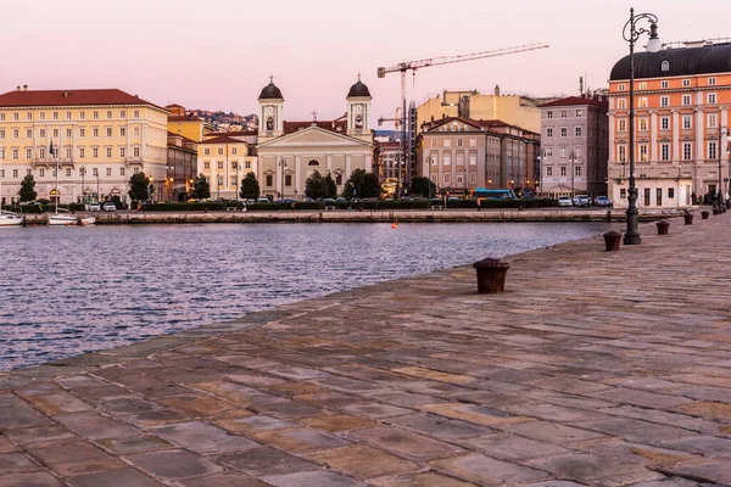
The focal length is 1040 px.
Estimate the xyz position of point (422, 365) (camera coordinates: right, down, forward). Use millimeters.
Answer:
(514, 1111, 9477)

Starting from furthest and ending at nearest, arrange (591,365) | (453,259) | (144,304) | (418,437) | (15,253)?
(15,253) → (453,259) → (144,304) → (591,365) → (418,437)

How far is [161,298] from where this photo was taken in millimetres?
28391

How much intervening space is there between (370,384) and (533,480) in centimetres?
302

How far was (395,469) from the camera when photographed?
586 centimetres

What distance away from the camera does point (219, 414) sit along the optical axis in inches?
289

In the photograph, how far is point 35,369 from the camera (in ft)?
31.1

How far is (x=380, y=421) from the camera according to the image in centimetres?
704

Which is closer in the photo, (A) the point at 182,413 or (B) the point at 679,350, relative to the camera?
(A) the point at 182,413

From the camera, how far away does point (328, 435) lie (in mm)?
6688

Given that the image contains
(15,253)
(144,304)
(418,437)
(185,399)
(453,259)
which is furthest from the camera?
(15,253)

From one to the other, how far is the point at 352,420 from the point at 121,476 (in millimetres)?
1844

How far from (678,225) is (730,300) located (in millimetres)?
36389

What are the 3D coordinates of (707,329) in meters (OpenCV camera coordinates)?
(3.79, 0.95, 11.57)

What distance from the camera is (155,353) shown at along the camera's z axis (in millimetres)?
10414

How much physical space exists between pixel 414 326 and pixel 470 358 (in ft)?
8.87

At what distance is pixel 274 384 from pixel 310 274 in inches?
1162

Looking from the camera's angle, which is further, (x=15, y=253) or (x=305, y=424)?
(x=15, y=253)

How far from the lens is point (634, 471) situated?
5.75 m

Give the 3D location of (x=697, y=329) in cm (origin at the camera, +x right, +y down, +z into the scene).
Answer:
(369, 95, 1161)

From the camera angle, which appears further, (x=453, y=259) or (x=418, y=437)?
(x=453, y=259)

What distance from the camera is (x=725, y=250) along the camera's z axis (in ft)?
92.0

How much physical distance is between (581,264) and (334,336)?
13139 millimetres
